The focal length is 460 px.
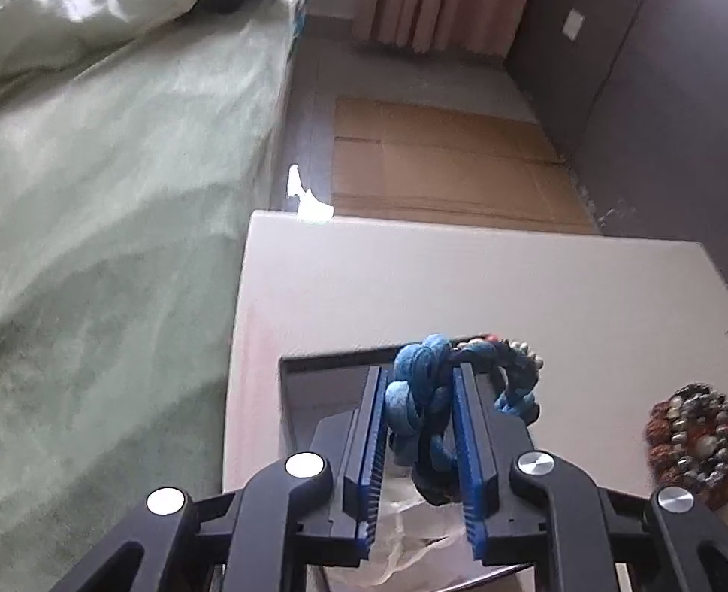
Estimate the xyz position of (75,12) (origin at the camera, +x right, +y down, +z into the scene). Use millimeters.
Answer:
(-398, -355, 435)

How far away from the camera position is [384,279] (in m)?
0.32

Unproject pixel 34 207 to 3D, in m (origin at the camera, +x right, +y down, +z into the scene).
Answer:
(-0.280, -0.066, 0.309)

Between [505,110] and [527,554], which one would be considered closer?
[527,554]

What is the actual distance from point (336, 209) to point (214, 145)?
2.118ft

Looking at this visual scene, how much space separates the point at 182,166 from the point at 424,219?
743 mm

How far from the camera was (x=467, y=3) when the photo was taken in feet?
4.63

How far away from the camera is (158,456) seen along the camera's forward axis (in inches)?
8.65

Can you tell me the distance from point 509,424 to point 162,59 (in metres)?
0.58

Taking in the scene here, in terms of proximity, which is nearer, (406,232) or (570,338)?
(570,338)

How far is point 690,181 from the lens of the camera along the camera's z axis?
76.9 centimetres

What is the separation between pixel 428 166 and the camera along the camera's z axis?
1.18 m

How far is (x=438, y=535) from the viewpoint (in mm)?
190

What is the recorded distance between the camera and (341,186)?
107.5 cm

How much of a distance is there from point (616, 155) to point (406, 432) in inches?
46.13

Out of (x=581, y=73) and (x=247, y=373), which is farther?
(x=581, y=73)

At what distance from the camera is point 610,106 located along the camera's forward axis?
102.8 centimetres

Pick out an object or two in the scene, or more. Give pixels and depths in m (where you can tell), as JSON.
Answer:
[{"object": "white table", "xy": [457, 270], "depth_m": 0.335}, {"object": "blue braided bracelet", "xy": [416, 405]}, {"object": "green cover", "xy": [44, 232], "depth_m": 0.295}, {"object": "dark open box", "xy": [315, 383], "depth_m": 0.214}]
